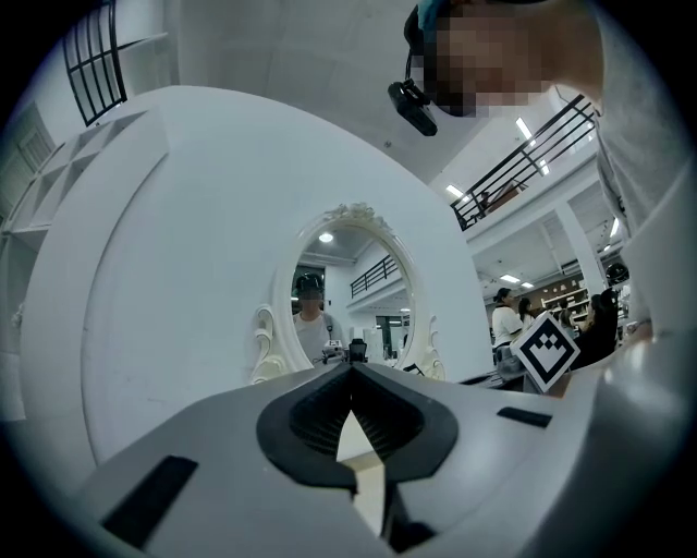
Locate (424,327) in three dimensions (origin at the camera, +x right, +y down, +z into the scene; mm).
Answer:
(288, 174, 570)

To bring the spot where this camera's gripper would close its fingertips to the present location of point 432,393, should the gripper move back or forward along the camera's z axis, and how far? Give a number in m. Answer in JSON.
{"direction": "back", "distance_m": 0.047}

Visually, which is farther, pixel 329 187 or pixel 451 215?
pixel 451 215

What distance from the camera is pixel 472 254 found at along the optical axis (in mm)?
2661

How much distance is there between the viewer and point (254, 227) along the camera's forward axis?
48.1 centimetres

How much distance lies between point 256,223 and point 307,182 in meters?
0.286

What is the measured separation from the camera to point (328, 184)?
0.653m

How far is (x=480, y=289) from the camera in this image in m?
0.936

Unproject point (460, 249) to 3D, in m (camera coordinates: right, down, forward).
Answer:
(0.764, -0.216, 0.975)

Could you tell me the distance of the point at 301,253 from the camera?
0.499 metres

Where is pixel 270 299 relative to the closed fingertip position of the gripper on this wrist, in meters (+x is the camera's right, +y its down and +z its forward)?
(-0.213, -0.004, 0.308)

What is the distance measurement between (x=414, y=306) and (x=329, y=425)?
610mm

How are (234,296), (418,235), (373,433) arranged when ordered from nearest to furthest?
(373,433) < (234,296) < (418,235)

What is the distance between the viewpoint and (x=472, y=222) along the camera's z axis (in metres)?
2.994

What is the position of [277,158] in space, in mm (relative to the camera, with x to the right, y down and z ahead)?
(-314, -552, 609)

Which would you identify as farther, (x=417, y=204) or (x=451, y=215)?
(x=451, y=215)

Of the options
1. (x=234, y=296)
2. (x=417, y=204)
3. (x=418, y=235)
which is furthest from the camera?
(x=417, y=204)

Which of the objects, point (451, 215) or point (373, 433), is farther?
point (451, 215)

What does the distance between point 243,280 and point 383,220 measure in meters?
0.558

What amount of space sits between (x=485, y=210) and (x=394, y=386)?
4.075 m

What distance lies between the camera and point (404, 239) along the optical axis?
715mm

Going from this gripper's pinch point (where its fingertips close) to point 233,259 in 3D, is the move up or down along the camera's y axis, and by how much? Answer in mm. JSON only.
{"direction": "up", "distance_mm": 116}

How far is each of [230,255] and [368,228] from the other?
1.660 ft

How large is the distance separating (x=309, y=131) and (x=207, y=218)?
0.831 metres

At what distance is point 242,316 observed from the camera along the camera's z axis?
392 millimetres

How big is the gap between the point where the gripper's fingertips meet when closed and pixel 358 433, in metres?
0.405

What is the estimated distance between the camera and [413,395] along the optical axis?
64mm
